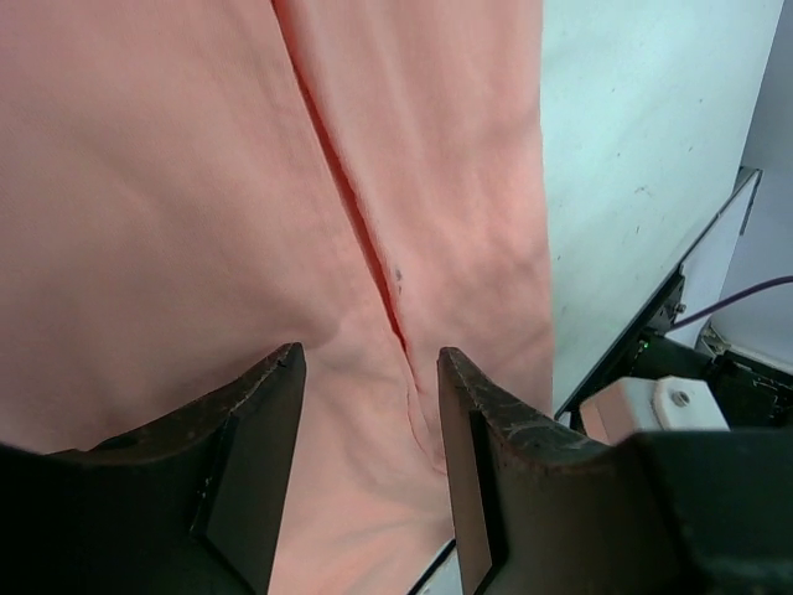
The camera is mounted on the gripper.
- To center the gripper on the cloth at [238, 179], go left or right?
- It's left for the cloth at [238, 179].
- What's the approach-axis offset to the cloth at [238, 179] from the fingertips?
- Approximately 22 millimetres.
